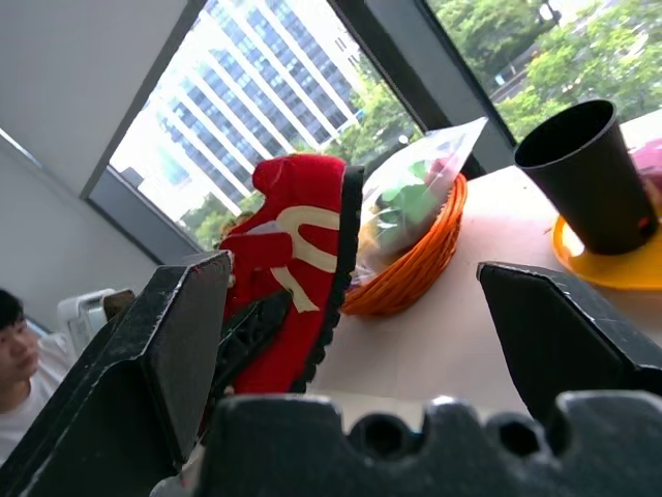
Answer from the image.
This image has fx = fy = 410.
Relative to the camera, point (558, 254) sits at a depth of 37 cm.
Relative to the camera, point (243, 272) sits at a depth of 23 cm.
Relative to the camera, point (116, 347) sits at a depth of 6 cm.
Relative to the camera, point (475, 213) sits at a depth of 55 cm.
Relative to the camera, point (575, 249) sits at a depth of 37 cm.
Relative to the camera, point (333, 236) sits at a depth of 21 cm.
